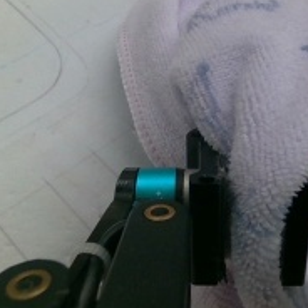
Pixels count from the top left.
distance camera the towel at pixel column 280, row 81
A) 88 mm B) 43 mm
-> A) 88 mm
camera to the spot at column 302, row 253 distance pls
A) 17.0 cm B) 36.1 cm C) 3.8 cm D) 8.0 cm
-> D) 8.0 cm
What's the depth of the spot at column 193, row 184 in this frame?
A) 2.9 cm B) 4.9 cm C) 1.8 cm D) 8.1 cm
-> D) 8.1 cm
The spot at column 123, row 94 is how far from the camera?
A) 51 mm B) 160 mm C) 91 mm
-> B) 160 mm
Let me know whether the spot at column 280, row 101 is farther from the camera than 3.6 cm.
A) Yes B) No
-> A) Yes
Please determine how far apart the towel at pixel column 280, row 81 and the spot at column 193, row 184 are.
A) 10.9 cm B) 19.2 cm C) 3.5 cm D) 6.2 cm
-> C) 3.5 cm
